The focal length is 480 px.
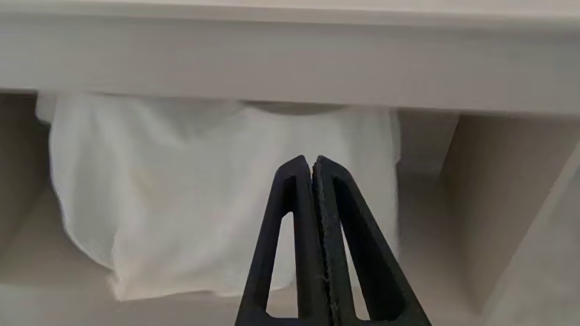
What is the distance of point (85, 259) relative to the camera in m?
0.81

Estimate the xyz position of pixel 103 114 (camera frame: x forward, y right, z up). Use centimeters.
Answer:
(65.2, -25.8, 6.6)

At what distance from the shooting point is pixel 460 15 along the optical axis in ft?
1.41

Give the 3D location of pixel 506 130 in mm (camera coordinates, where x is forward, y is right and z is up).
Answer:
(710, 313, 47)

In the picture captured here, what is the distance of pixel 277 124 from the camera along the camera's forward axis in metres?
0.64

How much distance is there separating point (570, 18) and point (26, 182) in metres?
0.88

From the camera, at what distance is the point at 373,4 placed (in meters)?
0.44

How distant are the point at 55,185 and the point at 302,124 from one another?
39.9cm

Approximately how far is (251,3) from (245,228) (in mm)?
364

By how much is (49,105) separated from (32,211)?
0.906ft

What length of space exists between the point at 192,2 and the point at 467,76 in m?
0.27

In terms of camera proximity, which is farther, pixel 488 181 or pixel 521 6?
pixel 488 181

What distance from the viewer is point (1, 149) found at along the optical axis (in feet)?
2.62

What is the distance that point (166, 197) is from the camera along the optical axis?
0.72 metres

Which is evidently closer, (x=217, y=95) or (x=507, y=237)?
(x=217, y=95)

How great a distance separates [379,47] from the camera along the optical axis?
1.485ft

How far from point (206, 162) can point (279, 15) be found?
303 mm

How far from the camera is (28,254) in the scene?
2.665 feet

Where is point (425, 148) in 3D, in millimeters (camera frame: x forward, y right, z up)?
(968, 267, 27)

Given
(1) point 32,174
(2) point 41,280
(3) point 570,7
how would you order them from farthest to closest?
1. (1) point 32,174
2. (2) point 41,280
3. (3) point 570,7

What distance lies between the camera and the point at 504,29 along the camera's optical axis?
433mm

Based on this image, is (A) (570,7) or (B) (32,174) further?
(B) (32,174)

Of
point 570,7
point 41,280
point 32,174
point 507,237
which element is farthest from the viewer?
point 32,174
